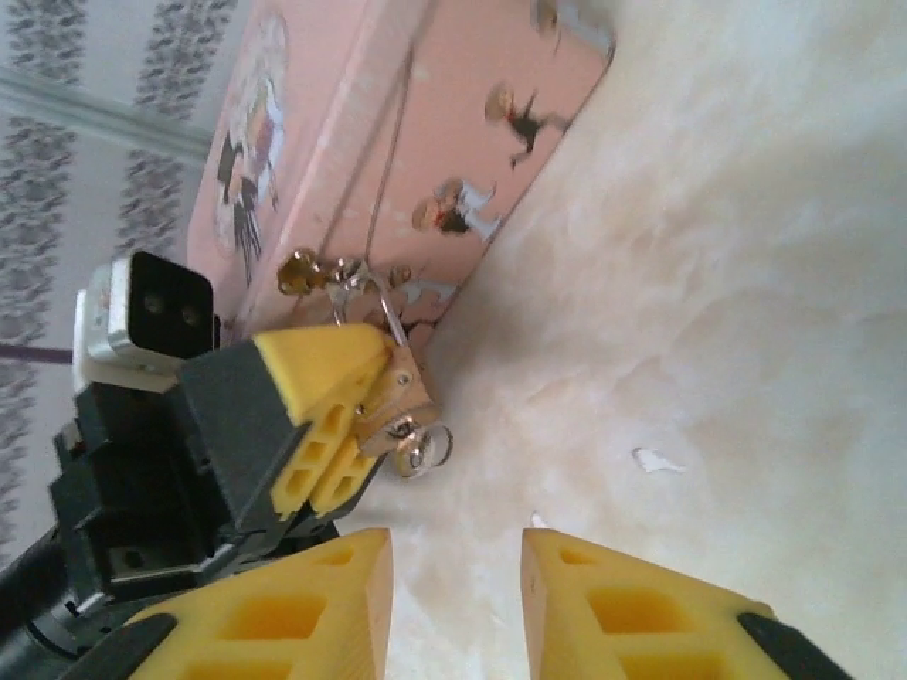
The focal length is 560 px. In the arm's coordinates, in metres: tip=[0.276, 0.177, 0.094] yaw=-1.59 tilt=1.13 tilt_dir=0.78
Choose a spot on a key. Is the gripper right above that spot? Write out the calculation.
Key: at (421, 448)
Spot straight below the gripper: (739, 527)
Offset right in the image ≈ -0.066 m
Offset up in the image ≈ 0.022 m
Image right, in the arm's axes = (cos(yaw), sin(yaw)) = (cos(-1.59), sin(-1.59)) = (-0.019, -1.000)
Image up, in the arm's axes = (-sin(yaw), cos(yaw)) = (1.000, -0.019)
Move = offset right * image right + offset up * image up = -0.066 * (-0.019, -1.000) + 0.022 * (1.000, -0.019) = (0.023, 0.066) m
Target = tip + move = (0.276, 0.177) + (0.023, 0.066) = (0.299, 0.243) m
Length of the move = sqrt(0.023^2 + 0.066^2) = 0.070 m
Lined up (within 0.02 m)? 0.070 >= 0.02, so no
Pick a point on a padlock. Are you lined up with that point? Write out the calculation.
Padlock: at (407, 395)
Spot straight below the gripper: (739, 527)
Offset right in the image ≈ -0.069 m
Offset up in the image ≈ 0.038 m
Image right, in the arm's axes = (cos(yaw), sin(yaw)) = (cos(-1.59), sin(-1.59)) = (-0.019, -1.000)
Image up, in the arm's axes = (-sin(yaw), cos(yaw)) = (1.000, -0.019)
Move = offset right * image right + offset up * image up = -0.069 * (-0.019, -1.000) + 0.038 * (1.000, -0.019) = (0.039, 0.068) m
Target = tip + move = (0.276, 0.177) + (0.039, 0.068) = (0.315, 0.245) m
Length of the move = sqrt(0.039^2 + 0.068^2) = 0.078 m
Lined up (within 0.02 m)? 0.078 >= 0.02, so no
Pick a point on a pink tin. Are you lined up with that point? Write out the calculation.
Pink tin: at (427, 128)
Spot straight below the gripper: (739, 527)
Offset right in the image ≈ -0.058 m
Offset up in the image ≈ 0.125 m
Image right, in the arm's axes = (cos(yaw), sin(yaw)) = (cos(-1.59), sin(-1.59)) = (-0.019, -1.000)
Image up, in the arm's axes = (-sin(yaw), cos(yaw)) = (1.000, -0.019)
Move = offset right * image right + offset up * image up = -0.058 * (-0.019, -1.000) + 0.125 * (1.000, -0.019) = (0.126, 0.056) m
Target = tip + move = (0.276, 0.177) + (0.126, 0.056) = (0.402, 0.233) m
Length of the move = sqrt(0.126^2 + 0.056^2) = 0.138 m
Lined up (within 0.02 m)? 0.138 >= 0.02, so no
